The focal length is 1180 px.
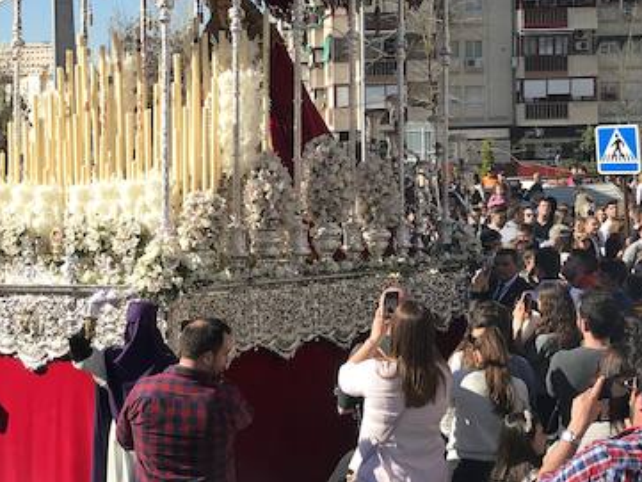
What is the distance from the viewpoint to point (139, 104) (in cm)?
837

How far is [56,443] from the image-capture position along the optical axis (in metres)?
7.36

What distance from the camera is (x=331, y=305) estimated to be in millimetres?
7802

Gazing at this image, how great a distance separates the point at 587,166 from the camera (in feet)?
166

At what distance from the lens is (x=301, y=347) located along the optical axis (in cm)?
765

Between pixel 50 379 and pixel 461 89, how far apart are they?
183 ft

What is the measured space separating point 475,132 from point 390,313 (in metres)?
57.2

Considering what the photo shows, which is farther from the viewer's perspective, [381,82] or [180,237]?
[381,82]

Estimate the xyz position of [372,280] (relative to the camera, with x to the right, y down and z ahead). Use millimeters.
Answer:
(352, 265, 8167)

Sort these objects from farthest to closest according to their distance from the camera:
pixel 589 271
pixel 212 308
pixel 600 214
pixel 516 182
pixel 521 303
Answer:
1. pixel 516 182
2. pixel 600 214
3. pixel 589 271
4. pixel 521 303
5. pixel 212 308

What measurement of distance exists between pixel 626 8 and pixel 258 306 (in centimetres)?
5807

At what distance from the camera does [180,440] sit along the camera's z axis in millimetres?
5083

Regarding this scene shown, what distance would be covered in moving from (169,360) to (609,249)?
859cm

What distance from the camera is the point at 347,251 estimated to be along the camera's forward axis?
8.08 metres

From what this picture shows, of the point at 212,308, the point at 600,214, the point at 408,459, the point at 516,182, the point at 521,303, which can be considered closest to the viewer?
the point at 408,459

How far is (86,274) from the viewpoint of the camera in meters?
7.28

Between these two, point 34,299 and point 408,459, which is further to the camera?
point 34,299

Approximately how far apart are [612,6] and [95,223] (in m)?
57.8

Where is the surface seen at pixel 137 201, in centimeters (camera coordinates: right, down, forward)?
(-118, -25, 756)

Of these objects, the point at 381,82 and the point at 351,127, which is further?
the point at 381,82

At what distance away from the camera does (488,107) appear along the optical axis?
202 feet

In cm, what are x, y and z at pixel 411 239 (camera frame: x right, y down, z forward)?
(68, -2, 899)

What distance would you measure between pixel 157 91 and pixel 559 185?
863 inches
